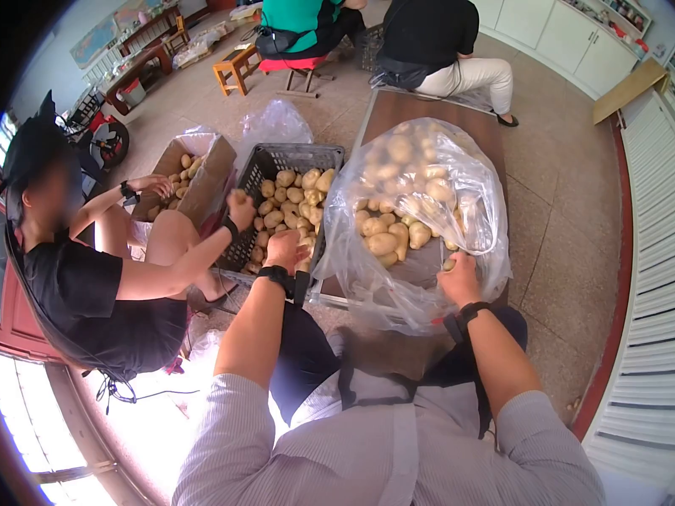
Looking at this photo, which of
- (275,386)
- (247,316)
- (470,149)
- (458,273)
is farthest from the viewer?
(470,149)

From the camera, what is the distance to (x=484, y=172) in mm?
570

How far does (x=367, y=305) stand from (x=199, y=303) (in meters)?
0.765

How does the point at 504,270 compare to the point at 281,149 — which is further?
the point at 281,149

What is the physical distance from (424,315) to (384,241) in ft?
0.672

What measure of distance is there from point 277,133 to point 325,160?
1.303ft

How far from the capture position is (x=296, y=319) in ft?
1.597

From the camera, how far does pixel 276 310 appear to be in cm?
44.1

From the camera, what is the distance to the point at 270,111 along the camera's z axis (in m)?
1.208

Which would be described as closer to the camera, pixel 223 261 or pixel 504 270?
pixel 504 270

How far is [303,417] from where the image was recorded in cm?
43.4

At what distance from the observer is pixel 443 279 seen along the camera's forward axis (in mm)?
551

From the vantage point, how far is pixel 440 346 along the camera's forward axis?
2.634ft

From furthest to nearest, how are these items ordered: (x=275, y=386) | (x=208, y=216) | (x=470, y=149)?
(x=208, y=216)
(x=470, y=149)
(x=275, y=386)

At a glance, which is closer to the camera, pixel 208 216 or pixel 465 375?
pixel 465 375

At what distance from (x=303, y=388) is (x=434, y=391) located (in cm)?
25.9

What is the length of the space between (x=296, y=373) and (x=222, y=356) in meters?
0.155

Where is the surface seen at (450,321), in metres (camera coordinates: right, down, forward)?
(0.236, 0.146, 0.500)

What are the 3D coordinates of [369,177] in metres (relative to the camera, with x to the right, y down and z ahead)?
(0.087, -0.213, 0.709)

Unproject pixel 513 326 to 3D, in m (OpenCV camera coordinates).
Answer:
(0.411, 0.174, 0.493)

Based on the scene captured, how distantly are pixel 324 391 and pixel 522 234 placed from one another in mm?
1082

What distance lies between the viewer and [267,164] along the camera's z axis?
965 mm

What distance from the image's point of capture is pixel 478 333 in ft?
1.354
